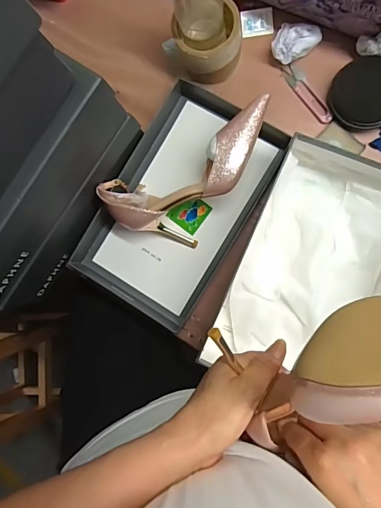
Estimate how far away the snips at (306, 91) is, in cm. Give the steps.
Endpoints: (284, 65), (328, 123)
Physical size ≈ 10.3 cm
Size in the image = √((328 − 284)² + (123 − 65)²) = 73 px
Focal length ≈ 400 px
Distance from the camera = focal length × physical size ÷ size in the image = 400 × 10.3 ÷ 73 = 56.4 cm
